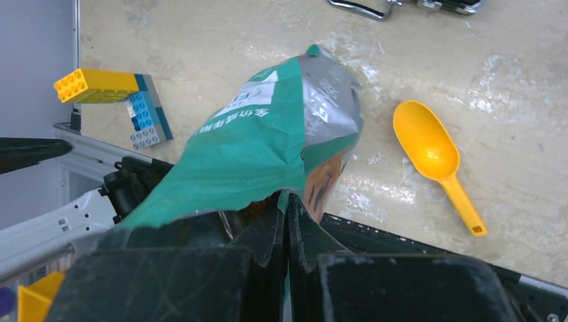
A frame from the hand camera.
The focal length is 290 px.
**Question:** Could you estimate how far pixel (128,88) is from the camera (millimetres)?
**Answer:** ~494 mm

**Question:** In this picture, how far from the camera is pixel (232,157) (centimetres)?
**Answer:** ~13.6 cm

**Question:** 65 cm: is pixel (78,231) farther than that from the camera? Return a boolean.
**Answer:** false

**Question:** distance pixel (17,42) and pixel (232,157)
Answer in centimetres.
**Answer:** ~66.0 cm

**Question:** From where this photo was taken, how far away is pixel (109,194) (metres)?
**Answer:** ~0.445 m

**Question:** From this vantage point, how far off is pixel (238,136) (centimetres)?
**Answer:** ~14.9 cm

